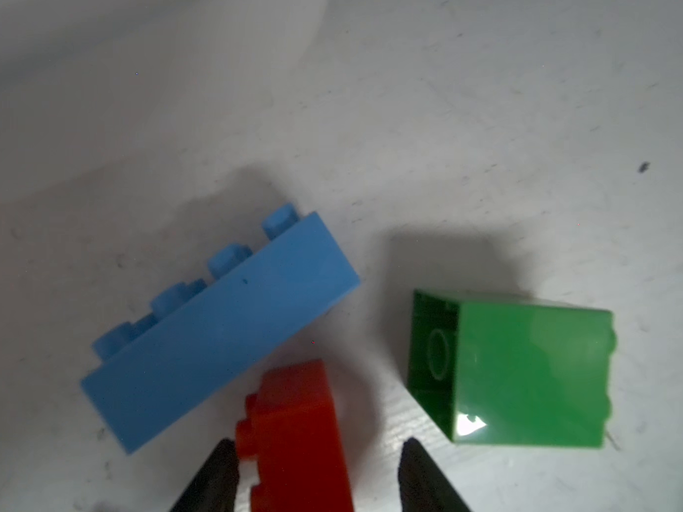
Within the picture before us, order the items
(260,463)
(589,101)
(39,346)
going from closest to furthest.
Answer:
(260,463) → (39,346) → (589,101)

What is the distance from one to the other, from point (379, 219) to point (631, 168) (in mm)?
85

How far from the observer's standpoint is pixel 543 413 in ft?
0.273

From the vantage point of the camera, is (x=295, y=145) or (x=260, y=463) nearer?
(x=260, y=463)

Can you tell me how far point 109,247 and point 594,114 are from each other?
0.523 feet

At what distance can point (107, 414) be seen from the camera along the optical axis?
0.226ft

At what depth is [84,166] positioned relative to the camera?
94 mm

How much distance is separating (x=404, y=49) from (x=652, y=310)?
115mm

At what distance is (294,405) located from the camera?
77 millimetres

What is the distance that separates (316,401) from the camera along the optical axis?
0.255 feet

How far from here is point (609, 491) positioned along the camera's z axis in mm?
119

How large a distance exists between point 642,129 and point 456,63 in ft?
0.215

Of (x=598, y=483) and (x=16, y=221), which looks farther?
(x=598, y=483)

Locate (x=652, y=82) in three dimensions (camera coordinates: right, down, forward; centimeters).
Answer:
(10.2, -5.3, 11.9)

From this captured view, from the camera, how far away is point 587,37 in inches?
4.58

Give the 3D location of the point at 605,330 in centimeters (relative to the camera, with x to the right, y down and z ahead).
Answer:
(6.3, 1.7, 8.6)

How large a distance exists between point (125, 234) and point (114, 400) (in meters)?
0.049

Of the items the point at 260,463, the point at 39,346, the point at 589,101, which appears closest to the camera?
the point at 260,463

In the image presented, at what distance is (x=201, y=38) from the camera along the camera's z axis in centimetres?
9.8

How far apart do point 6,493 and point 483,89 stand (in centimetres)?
19.0

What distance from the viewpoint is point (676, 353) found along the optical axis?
0.121m

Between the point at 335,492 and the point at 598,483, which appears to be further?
the point at 598,483

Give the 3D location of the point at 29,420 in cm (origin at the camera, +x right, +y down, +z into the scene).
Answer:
(-9.6, 4.7, 9.4)
